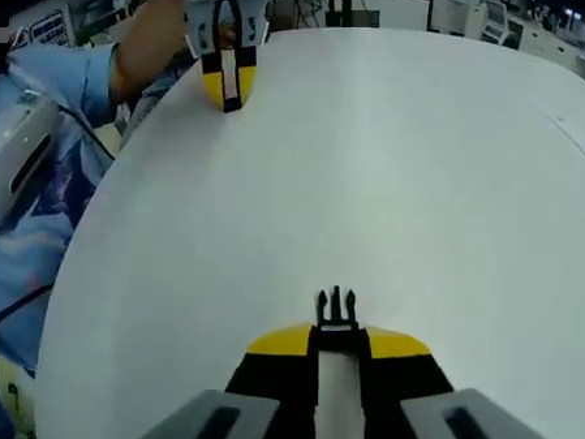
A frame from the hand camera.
- Estimate the camera's range to the spot at (x=396, y=305). (in centimetres) Return JSON.
- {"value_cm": 12.7}
- Checking: how far is the white tabletop at (x=444, y=186) from the spot at (x=289, y=289)? (in centimetres) Return JSON.
- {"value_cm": 13.0}
- Q: distance between the spot at (x=396, y=305) and the spot at (x=421, y=38)? (in centimetres) Return JSON.
- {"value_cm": 60.6}
- If you measured from the camera, would the spot at (x=325, y=368) or the spot at (x=276, y=172) be closer? Return JSON.
- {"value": "spot at (x=325, y=368)"}
- Hey, which is nearer the camera, the white tabletop at (x=444, y=186) or the spot at (x=532, y=30)? Return JSON.
- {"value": "white tabletop at (x=444, y=186)"}
